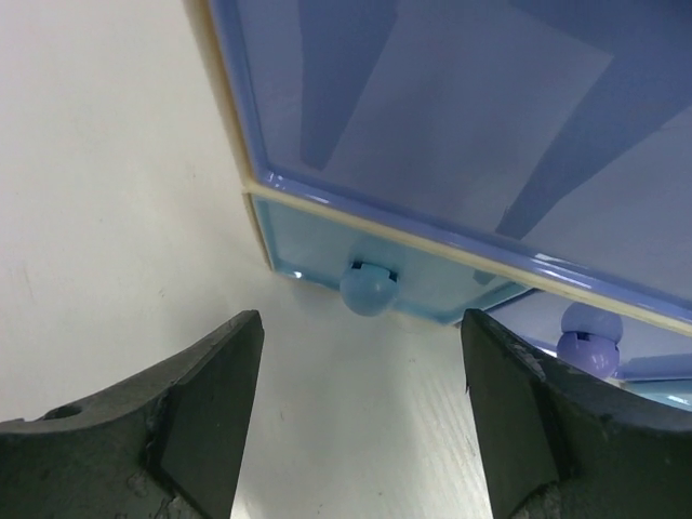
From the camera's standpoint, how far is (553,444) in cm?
7.5

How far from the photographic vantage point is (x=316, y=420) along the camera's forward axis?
0.17 metres

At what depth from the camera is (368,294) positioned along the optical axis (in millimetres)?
149

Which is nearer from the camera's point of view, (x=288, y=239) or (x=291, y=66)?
(x=291, y=66)

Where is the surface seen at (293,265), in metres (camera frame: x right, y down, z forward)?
(-0.019, 0.002, 0.171)

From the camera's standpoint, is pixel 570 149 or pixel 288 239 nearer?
pixel 570 149

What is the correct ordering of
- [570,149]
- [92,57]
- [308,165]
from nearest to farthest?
[570,149] < [308,165] < [92,57]

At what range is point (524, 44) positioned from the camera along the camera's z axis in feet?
0.20

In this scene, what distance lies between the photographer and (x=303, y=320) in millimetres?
184

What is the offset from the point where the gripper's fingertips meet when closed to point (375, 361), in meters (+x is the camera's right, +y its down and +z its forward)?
(0.007, 0.021, 0.033)

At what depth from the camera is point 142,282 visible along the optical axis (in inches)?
7.22

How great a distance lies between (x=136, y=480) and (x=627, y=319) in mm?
126

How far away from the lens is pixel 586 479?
0.210ft

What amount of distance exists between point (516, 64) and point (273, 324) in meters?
0.14

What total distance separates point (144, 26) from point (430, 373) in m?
0.20

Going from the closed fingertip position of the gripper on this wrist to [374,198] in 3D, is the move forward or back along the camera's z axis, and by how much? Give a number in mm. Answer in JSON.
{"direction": "back", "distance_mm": 40}

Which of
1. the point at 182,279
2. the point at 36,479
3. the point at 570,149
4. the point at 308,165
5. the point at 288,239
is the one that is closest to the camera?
the point at 36,479

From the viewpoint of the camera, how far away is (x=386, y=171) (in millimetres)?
98

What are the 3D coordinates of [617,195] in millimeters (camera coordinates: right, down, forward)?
(49, -12, 82)

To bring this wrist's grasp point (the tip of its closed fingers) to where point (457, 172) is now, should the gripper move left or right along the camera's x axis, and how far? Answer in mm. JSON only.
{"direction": "right", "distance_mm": 17}

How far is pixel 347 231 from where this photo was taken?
0.419 feet

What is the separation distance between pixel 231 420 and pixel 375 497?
0.08 m

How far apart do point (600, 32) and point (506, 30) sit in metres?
0.01

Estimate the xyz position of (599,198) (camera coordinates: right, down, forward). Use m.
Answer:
(0.047, -0.011, 0.084)

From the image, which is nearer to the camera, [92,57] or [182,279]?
[182,279]

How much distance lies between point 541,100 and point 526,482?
0.230 feet

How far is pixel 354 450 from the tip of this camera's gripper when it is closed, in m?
0.06
